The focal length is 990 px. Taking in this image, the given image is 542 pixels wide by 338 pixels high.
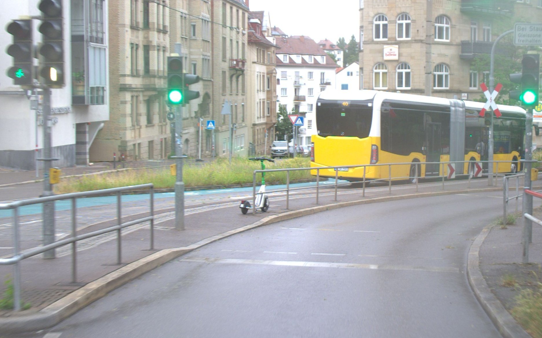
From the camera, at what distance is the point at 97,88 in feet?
176

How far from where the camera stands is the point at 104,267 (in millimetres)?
11161

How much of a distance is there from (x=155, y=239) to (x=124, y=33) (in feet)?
164

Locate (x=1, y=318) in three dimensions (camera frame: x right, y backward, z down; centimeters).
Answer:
(-212, -781, 117)

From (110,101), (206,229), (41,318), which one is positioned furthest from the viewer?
(110,101)

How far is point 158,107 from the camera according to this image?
7086 centimetres

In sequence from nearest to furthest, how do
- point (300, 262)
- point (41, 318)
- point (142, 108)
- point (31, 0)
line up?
1. point (41, 318)
2. point (300, 262)
3. point (31, 0)
4. point (142, 108)

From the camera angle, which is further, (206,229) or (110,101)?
(110,101)

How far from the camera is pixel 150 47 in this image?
67813mm

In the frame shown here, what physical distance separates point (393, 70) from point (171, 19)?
1593 centimetres

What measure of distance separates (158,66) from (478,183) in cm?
4063

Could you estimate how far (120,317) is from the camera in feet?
27.8

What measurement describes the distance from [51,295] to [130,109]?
2209 inches

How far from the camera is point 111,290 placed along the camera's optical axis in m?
10.0

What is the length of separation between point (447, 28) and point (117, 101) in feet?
78.2

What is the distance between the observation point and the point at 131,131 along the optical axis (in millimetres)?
64415

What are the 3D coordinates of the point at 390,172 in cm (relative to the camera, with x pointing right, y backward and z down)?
(399, -3315, 12)

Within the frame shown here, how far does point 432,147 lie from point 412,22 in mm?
32754

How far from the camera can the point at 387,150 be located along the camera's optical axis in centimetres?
3284

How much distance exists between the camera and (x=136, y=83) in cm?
6419

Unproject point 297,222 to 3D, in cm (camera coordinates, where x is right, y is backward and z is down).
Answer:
(55, -2014, 109)

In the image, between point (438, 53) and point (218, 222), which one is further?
point (438, 53)

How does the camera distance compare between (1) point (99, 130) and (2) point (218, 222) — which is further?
(1) point (99, 130)
